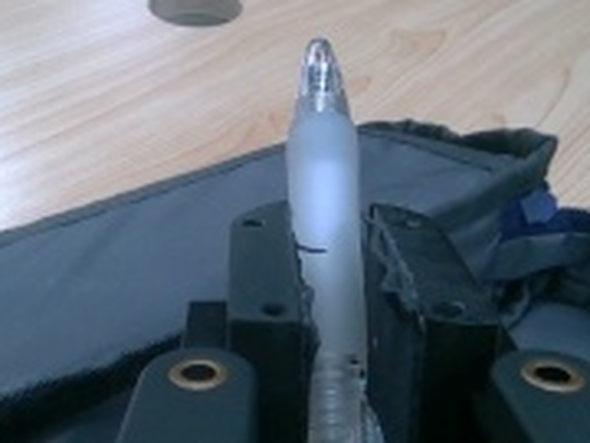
[request] Between the spot at (250, 326) and the spot at (40, 96), how much farther out is the latter, in mm?
[reply] 227 millimeters, approximately.
[request] Depth estimate for the spot at (191, 375), please. In mm, please.
[reply] Roughly 72 millimeters.
[request] How far are the spot at (250, 326) and the spot at (499, 198) from each other, in mm?
[reply] Roughly 140 millimeters in a straight line.
[request] Compute the depth of the spot at (24, 14) in camera coordinates. In mm, please.
[reply] Its depth is about 356 millimeters.
[request] What depth would a depth sensor at the camera report for the spot at (37, 185), in mm?
[reply] Roughly 260 millimeters from the viewpoint.
